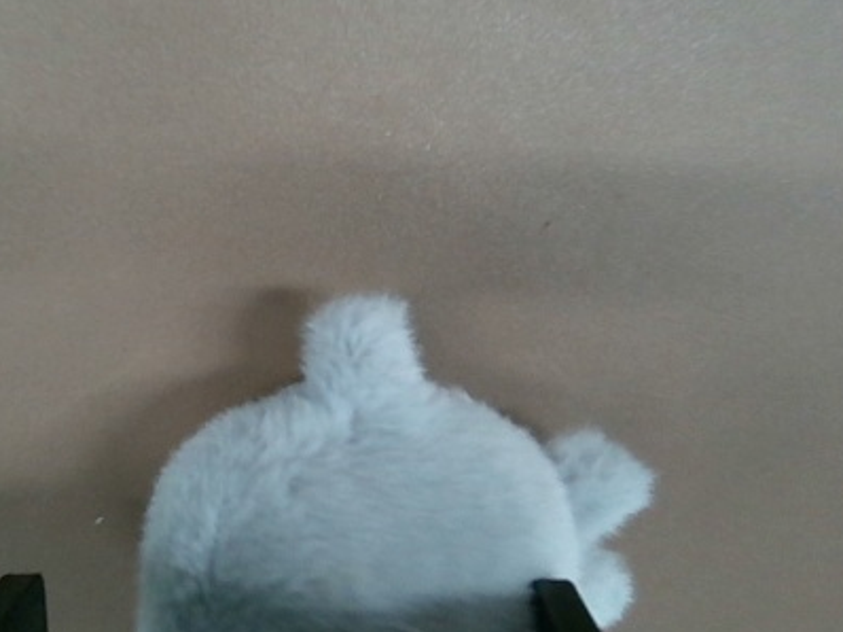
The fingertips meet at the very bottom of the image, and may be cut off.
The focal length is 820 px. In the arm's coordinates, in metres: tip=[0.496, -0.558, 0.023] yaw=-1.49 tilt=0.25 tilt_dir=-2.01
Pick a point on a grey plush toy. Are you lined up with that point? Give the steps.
Grey plush toy: at (365, 592)
Where the gripper would land: (287, 625)
Error right in the image ≈ 0.011 m
Error up in the image ≈ 0.018 m
Image right, in the arm's axes = (cos(yaw), sin(yaw)) = (cos(-1.49), sin(-1.49)) = (0.081, -0.997)
Image up, in the arm's axes = (-sin(yaw), cos(yaw)) = (0.997, 0.081)
Move = error right × image right + error up × image up = 0.011 × (0.081, -0.997) + 0.018 × (0.997, 0.081) = (0.019, -0.010) m
Goal = tip + move = (0.496, -0.558) + (0.019, -0.010) = (0.515, -0.568) m
Length of the move = √(0.019² + (-0.010)²) = 0.021 m
Lined up (within 0.02 m)? 0.021 ≥ 0.02, so no
